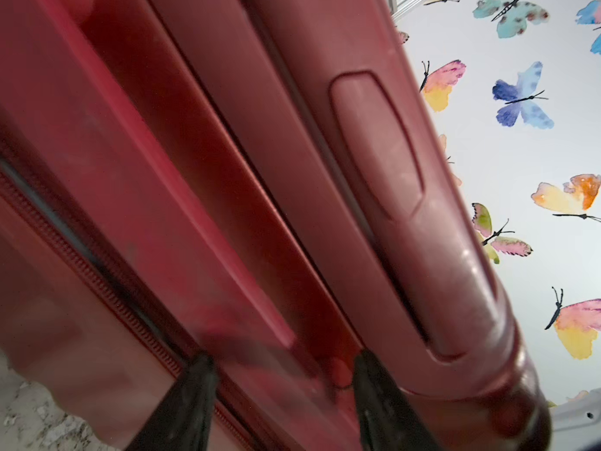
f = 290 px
Pointing the fingers straight at the suitcase at (133,145) calls for a shift of 3.1 centimetres to the left and 6.9 centimetres up.
The suitcase at (133,145) lies at roughly 6.1 centimetres from the camera.
